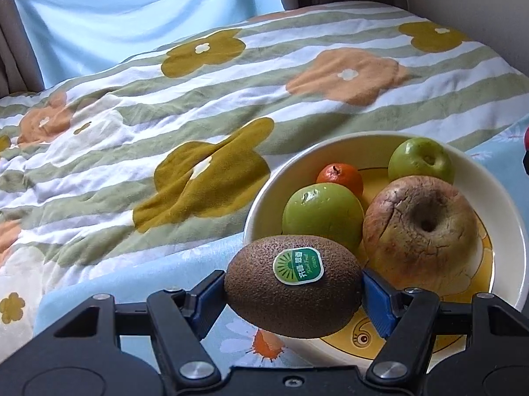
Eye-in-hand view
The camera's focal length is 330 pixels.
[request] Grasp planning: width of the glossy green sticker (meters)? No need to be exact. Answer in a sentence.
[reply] I'd say 0.02 m.
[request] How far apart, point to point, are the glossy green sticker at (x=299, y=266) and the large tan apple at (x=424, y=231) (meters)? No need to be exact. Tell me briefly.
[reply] About 0.08 m apart.
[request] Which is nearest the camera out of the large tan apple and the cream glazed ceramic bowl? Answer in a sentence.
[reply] The large tan apple is closest.
